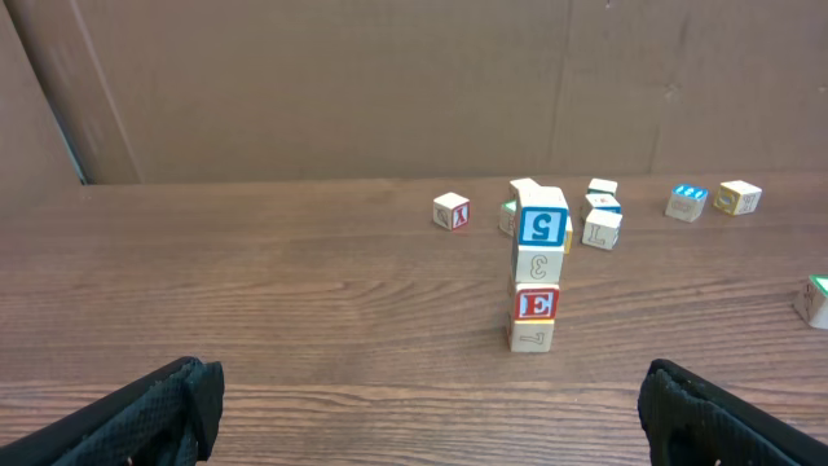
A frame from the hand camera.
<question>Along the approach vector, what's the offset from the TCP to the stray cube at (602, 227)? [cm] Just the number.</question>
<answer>31.7</answer>
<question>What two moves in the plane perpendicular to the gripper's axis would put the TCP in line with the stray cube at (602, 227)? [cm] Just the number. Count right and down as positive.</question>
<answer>[19.0, 11.0]</answer>
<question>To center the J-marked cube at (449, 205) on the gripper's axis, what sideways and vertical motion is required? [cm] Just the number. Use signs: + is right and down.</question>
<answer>[3.7, 10.7]</answer>
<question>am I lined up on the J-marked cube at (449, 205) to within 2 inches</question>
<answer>no</answer>
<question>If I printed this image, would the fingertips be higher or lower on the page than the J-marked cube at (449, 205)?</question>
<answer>lower</answer>
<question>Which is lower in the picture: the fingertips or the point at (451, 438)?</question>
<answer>the point at (451, 438)</answer>
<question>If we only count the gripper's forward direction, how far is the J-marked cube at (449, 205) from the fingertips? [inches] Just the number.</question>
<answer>14.5</answer>
